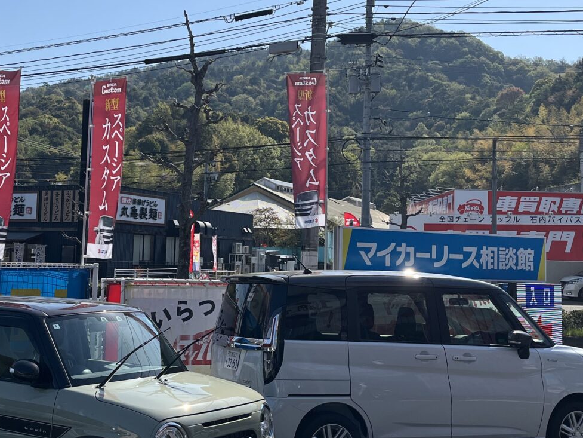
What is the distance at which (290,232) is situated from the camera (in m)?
58.7

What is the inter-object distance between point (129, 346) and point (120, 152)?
1012 cm

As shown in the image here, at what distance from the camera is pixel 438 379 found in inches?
307

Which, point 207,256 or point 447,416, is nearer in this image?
point 447,416

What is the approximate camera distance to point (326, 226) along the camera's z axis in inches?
583

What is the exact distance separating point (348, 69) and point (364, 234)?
17637mm

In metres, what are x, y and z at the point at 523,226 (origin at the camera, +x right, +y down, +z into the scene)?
(10.36, 0.29, 37.22)

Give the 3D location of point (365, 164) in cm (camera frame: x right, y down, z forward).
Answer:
(236, -177, 2626)

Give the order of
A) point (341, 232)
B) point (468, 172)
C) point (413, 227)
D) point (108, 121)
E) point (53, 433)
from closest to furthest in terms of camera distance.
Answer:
1. point (53, 433)
2. point (341, 232)
3. point (108, 121)
4. point (413, 227)
5. point (468, 172)

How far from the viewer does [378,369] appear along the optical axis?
7.64 m

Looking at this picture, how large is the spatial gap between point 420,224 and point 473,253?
2971 centimetres

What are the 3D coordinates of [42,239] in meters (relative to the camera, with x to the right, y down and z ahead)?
(-10.41, 0.85, 33.54)

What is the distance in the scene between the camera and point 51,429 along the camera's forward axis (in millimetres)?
5684

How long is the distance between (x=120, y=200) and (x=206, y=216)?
722 centimetres

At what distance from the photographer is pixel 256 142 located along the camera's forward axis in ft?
236

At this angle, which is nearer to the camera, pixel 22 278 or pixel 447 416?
pixel 447 416

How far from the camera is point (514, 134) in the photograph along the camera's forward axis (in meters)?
70.5

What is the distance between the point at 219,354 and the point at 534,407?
10.1 feet

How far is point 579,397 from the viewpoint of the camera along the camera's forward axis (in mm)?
8233

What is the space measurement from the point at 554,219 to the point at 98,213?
84.2 ft

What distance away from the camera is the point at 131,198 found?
110 ft

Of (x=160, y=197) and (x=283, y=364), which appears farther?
(x=160, y=197)

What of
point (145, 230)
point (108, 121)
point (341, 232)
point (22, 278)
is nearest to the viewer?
point (22, 278)
